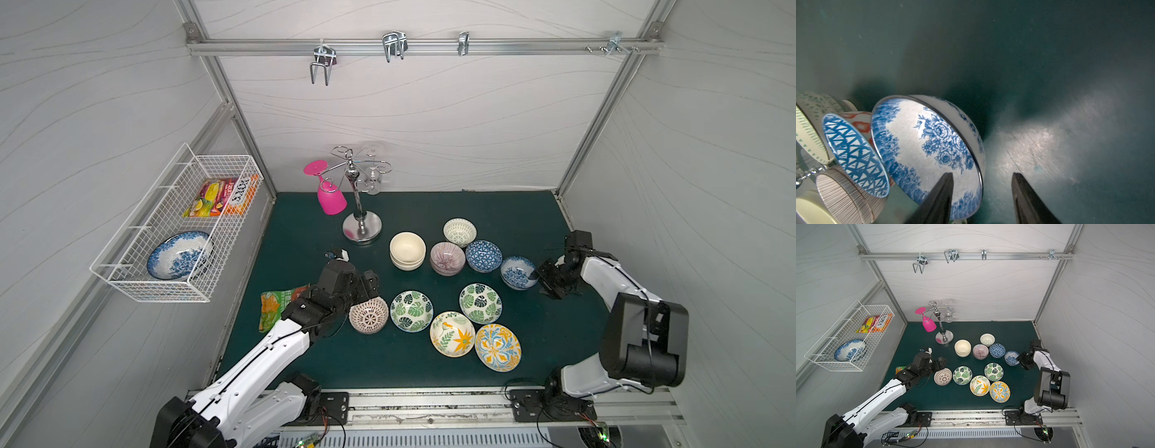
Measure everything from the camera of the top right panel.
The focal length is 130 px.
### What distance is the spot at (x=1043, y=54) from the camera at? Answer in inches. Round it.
4 inches

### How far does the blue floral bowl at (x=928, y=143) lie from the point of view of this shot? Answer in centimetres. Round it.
15 centimetres

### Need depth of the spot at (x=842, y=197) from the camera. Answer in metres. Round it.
0.24 metres

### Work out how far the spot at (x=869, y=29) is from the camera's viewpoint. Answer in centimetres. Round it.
16 centimetres

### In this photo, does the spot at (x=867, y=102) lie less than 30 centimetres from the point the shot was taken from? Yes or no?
Yes

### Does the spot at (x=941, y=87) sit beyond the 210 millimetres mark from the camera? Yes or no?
No

